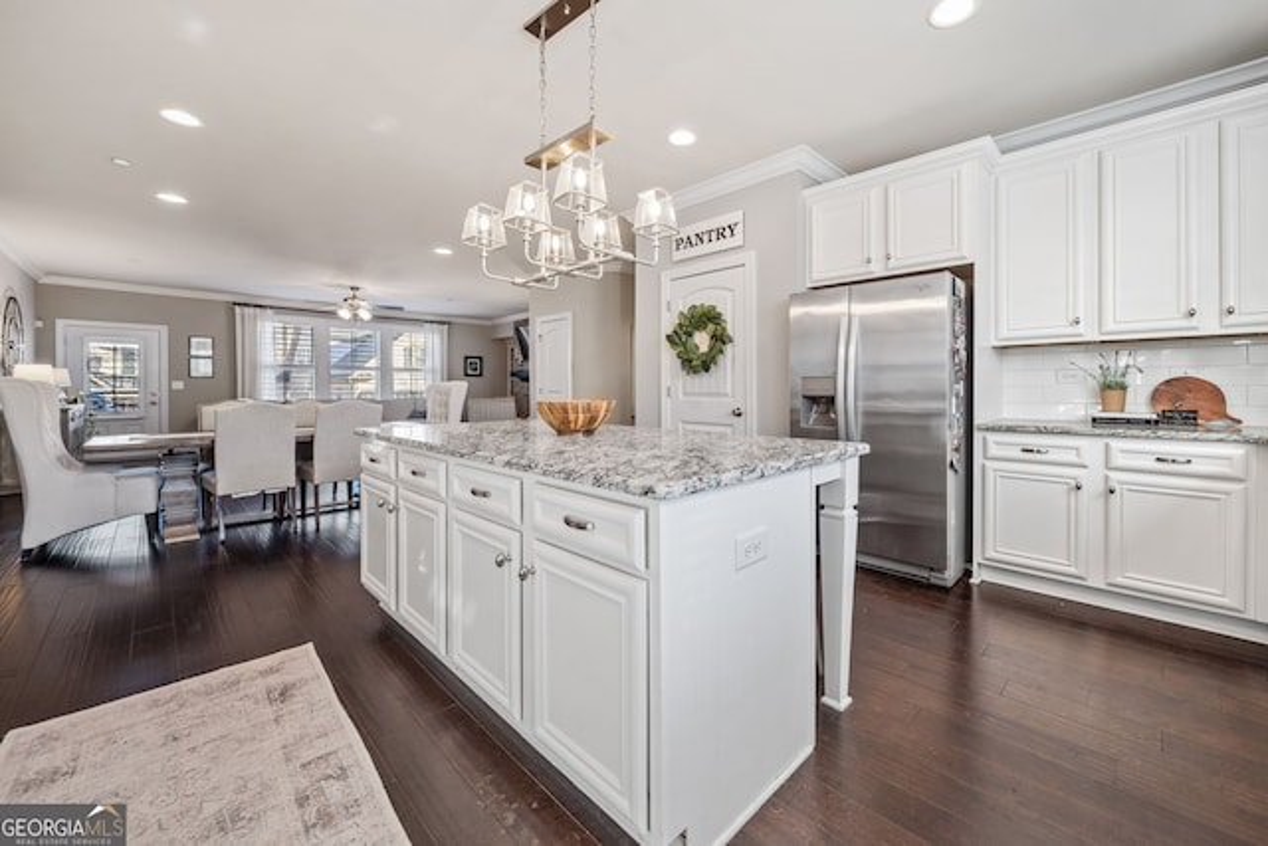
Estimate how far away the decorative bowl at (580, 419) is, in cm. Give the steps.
Endpoints: (537, 411), (612, 409)
Actual size ≈ 29.8 cm
Apparent size = √((612 − 537)² + (411 − 409)²) = 75 px
Focal length ≈ 530 px
Distance from the camera = focal length × actual size ÷ apparent size = 530 × 29.8 ÷ 75 = 210.6 cm
